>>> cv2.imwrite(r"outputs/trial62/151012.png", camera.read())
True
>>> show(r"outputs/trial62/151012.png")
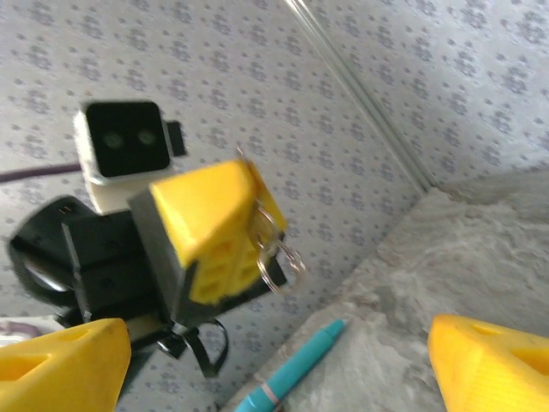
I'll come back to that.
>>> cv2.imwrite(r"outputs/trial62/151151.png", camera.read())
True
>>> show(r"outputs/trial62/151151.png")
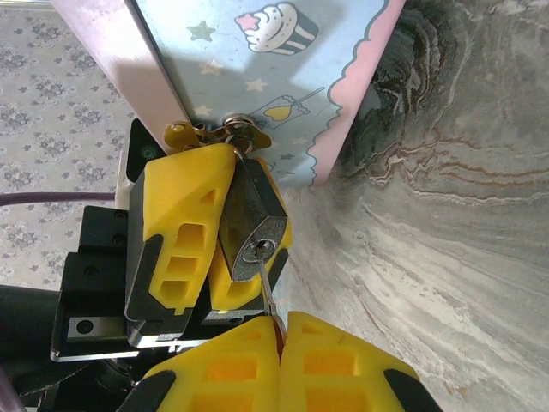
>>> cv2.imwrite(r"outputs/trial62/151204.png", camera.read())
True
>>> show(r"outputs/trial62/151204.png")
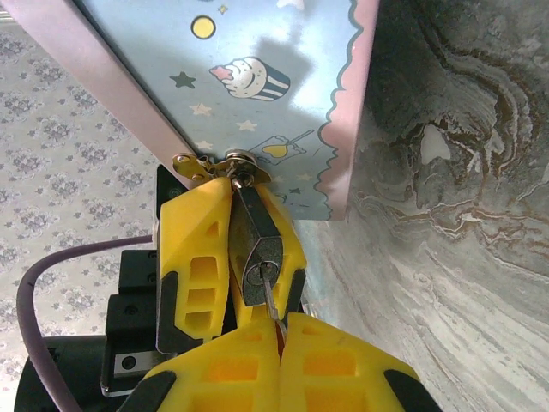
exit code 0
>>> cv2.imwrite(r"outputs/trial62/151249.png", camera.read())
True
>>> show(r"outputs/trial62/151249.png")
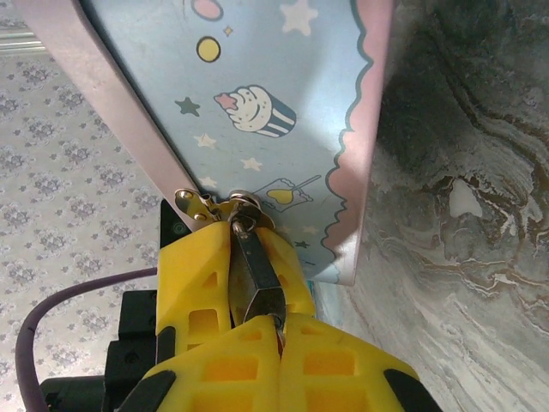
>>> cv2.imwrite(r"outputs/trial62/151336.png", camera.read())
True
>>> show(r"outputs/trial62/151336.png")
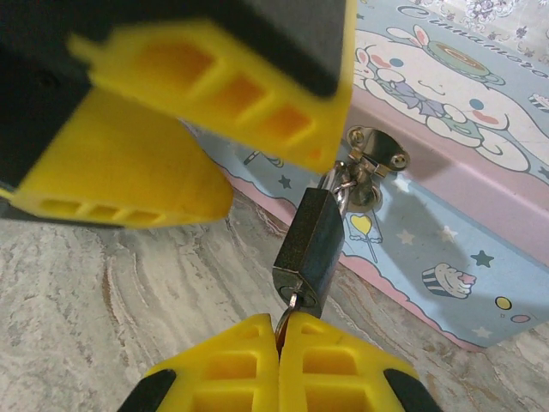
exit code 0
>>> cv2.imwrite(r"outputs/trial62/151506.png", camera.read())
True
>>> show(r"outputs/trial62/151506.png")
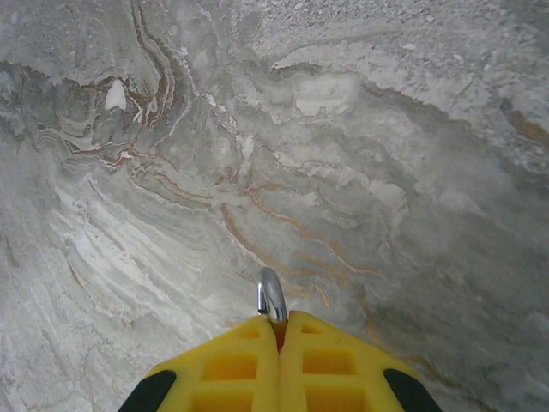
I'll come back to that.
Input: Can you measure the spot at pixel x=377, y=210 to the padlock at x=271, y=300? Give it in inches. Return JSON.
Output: {"result_in": 1.8}
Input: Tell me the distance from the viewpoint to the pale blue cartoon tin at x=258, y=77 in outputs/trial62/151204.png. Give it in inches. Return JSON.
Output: {"result_in": 3.6}
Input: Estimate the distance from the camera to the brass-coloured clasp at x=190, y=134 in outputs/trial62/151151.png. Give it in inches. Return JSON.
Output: {"result_in": 4.7}
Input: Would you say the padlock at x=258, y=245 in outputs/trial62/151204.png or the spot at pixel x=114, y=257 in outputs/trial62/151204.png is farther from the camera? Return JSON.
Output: {"result": "spot at pixel x=114, y=257 in outputs/trial62/151204.png"}
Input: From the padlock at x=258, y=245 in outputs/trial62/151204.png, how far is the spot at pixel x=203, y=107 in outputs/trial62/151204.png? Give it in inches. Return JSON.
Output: {"result_in": 1.8}
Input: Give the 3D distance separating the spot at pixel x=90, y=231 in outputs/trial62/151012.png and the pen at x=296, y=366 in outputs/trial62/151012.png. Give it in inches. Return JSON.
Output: {"result_in": 19.5}
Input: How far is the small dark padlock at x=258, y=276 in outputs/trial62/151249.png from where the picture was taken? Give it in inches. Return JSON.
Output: {"result_in": 3.8}
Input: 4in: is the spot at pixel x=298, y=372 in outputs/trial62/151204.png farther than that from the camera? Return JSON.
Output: {"result": false}
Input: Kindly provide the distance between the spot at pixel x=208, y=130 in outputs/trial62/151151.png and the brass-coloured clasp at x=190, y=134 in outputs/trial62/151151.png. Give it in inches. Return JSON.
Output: {"result_in": 0.3}
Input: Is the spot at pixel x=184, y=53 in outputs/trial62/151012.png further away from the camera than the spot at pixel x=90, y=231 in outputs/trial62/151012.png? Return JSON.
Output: {"result": true}
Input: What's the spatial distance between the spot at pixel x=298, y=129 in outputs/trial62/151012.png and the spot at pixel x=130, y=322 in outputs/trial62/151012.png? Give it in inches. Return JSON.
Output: {"result_in": 27.3}
